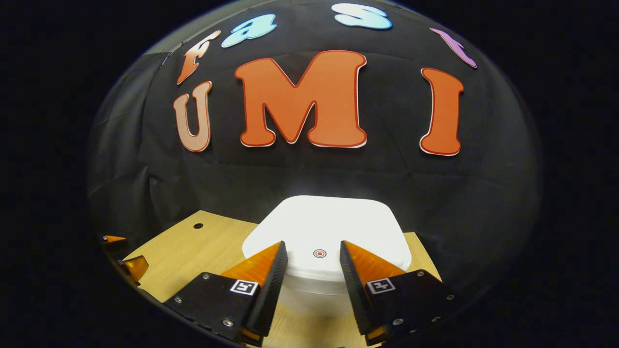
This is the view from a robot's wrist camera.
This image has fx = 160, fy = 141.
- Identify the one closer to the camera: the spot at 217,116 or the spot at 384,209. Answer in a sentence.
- It looks like the spot at 384,209 is nearer.
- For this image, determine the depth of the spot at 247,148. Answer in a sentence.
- The depth is 43.2 cm.
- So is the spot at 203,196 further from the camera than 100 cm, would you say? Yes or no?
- no
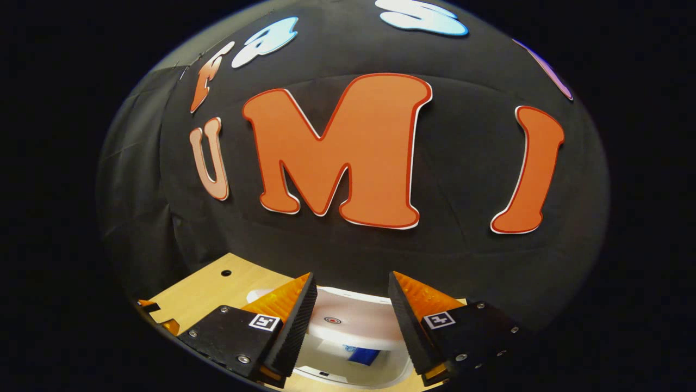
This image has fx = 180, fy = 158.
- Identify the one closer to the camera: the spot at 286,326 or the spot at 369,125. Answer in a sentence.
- It looks like the spot at 286,326 is nearer.
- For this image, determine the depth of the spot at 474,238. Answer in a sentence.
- The depth is 27.5 cm.
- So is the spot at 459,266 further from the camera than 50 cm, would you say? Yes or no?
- no
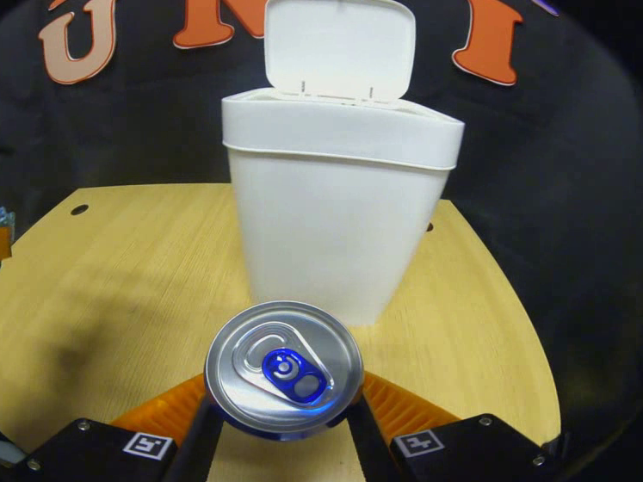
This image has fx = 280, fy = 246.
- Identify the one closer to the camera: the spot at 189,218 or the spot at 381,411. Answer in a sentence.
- It looks like the spot at 381,411 is nearer.
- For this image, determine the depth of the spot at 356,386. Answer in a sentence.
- The depth is 9.7 cm.
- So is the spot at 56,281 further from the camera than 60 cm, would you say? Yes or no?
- no
